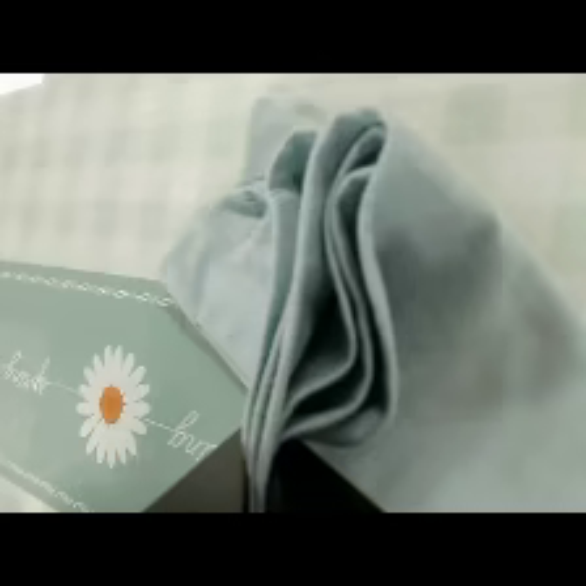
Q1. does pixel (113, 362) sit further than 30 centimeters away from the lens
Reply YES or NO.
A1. YES

